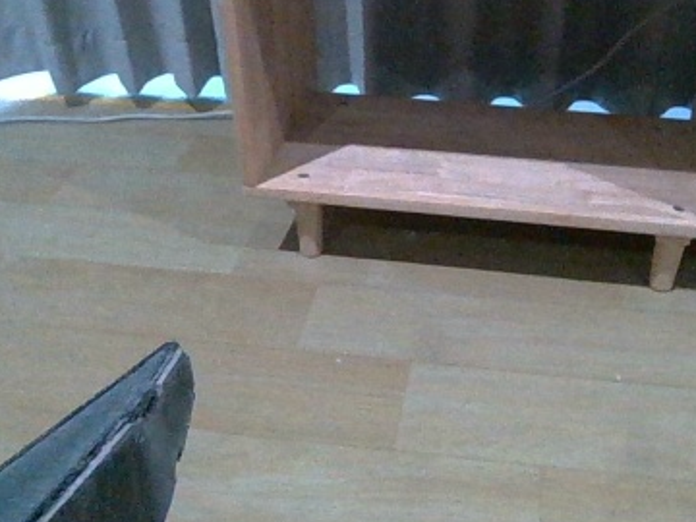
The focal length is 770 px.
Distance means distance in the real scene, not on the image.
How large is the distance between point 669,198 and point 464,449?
0.420 m

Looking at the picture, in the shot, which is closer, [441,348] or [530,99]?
[441,348]

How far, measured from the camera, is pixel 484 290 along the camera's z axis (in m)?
0.952

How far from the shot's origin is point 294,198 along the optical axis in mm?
975

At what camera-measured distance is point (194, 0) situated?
1.208m

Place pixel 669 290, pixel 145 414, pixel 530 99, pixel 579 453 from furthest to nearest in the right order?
pixel 530 99 → pixel 669 290 → pixel 579 453 → pixel 145 414

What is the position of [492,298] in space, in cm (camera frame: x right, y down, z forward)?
(17.8, 4.6, 94.1)

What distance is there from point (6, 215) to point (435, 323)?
0.621 meters

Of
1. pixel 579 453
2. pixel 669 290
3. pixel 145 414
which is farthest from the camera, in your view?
pixel 669 290

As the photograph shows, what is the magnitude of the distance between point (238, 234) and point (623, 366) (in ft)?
1.736

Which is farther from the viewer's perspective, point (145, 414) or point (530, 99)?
point (530, 99)

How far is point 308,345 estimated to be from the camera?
2.928 feet

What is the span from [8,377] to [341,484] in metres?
0.390

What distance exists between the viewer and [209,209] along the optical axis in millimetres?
1116

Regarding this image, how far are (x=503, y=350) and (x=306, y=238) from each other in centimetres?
30.8

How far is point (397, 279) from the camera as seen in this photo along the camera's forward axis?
0.978 metres

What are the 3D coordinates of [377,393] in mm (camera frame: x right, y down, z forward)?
(33, 140, 828)

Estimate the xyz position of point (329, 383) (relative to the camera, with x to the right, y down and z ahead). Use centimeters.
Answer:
(-1.8, 13.1, 84.1)

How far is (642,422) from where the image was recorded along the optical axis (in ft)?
2.552

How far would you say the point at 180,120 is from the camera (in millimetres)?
1334

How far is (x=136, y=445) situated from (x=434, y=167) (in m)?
0.943

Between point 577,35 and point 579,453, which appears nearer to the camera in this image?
point 579,453

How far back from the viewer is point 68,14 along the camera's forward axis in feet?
4.131
